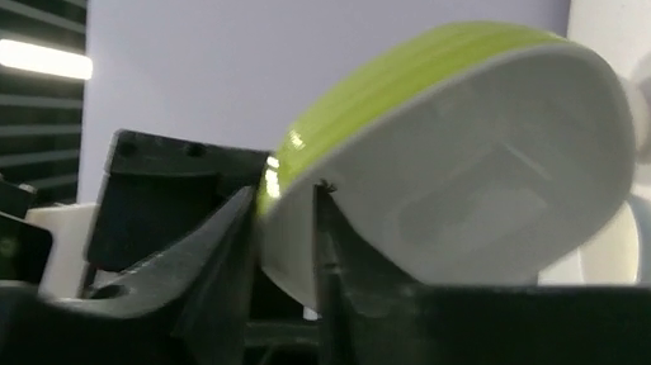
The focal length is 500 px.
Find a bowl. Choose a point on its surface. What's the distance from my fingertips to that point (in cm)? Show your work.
Where the fingertips would meet: pixel (284, 199), depth ≈ 14.9 cm
Bowl: pixel (476, 146), depth ≈ 14.5 cm
Forward = object depth - fingertip depth = 14.5 - 14.9 = -0.4 cm
Right of the fingertips ≈ 5.6 cm
Down from the fingertips ≈ -1.6 cm
Total distance = sqrt(forward^2 + right^2 + down^2) = sqrt((-0.4)^2 + 5.6^2 + (-1.6)^2) = 5.8 cm
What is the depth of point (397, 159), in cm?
13.9
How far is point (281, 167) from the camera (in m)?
0.129
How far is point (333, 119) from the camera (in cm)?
11.8
